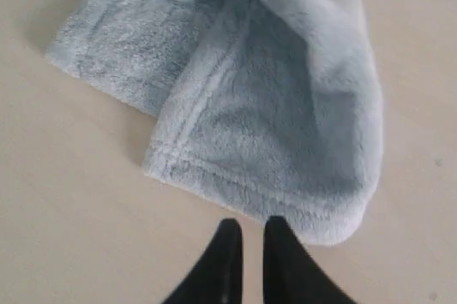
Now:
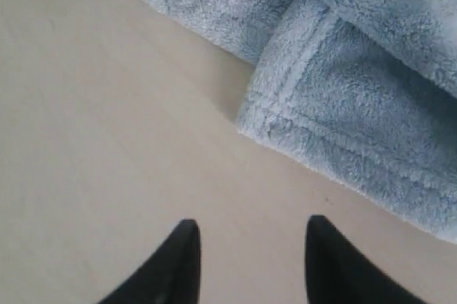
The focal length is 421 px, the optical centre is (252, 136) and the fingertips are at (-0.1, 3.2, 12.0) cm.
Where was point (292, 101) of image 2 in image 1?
[188, 146]
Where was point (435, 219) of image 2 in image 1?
[294, 227]
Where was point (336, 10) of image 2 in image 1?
[219, 74]
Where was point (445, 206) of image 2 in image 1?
[300, 217]
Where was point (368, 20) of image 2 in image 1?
[244, 79]
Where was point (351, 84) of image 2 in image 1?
[232, 130]
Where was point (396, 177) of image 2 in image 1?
[267, 199]
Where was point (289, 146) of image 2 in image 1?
[187, 183]
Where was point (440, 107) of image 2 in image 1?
[295, 143]
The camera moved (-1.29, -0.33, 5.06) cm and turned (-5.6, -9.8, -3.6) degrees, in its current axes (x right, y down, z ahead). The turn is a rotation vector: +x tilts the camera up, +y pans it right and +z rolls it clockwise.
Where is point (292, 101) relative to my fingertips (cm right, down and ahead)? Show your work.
In image 1: (188, 146)
Lens distortion: small
Without the rotation = (188, 146) rotated by (5.6, 9.8, 3.6) degrees = (261, 103)
Parallax in x = 261 - 292 = -31 px
Pixels from centre = 261 - 252 = 9 px
Depth = (focal length * move right - pixels from centre * move ahead) / parallax = (421 * (-1.29) - 9 * 5.06) / (-31) = (-543.09 - 45.54) / (-31) = -588.63 / (-31) = 19.0 cm
Right of the camera = (x - centre x) * depth / focal length = (292 - 252) * 19.0 / 421 = 1.8 cm
Down from the camera = (y - centre y) * depth / focal length = (101 - 136) * 19.0 / 421 = -1.6 cm
Offset = (right, down, depth) - fingertips = (1.8, -1.6, 19.0) - (-0.1, 3.2, 12.0) = (1.9, -4.8, 7.0) cm
Between the fingers? no
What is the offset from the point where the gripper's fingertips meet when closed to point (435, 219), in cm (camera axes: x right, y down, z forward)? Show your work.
In image 1: (294, 227)
Lens distortion: small
Without the rotation = (294, 227) rotated by (5.6, 9.8, 3.6) degrees = (363, 192)
Parallax in x = 363 - 435 = -72 px
Pixels from centre = 363 - 252 = 111 px
Depth = (focal length * move right - pixels from centre * move ahead) / parallax = (421 * (-1.29) - 111 * 5.06) / (-72) = (-543.09 - 561.66) / (-72) = -1104.75 / (-72) = 15.3 cm
Right of the camera = (x - centre x) * depth / focal length = (435 - 252) * 15.3 / 421 = 6.7 cm
Down from the camera = (y - centre y) * depth / focal length = (219 - 136) * 15.3 / 421 = 3.0 cm
Offset = (right, down, depth) - fingertips = (6.7, 3.0, 15.3) - (-0.1, 3.2, 12.0) = (6.8, -0.2, 3.3) cm
Between the fingers? no
